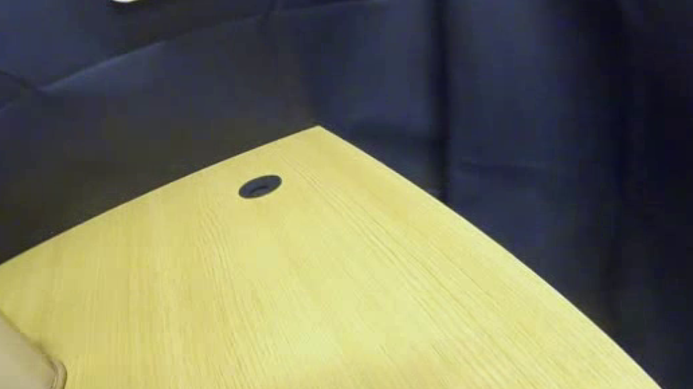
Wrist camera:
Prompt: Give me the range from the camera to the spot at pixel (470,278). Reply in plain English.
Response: Around 31.2 cm.

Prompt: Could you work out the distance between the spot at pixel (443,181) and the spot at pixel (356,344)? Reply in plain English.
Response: Looks like 46.8 cm.

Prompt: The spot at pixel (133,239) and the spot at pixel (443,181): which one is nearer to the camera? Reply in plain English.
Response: The spot at pixel (133,239) is in front.

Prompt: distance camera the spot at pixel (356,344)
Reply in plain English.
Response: It's roughly 27.3 cm from the lens.

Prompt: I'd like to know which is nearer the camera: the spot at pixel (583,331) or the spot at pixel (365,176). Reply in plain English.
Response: Closer: the spot at pixel (583,331)

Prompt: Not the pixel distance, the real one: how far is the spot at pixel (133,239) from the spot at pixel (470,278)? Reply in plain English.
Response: They're about 37.6 cm apart.

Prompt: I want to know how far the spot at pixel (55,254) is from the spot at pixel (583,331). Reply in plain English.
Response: Approximately 59.6 cm.

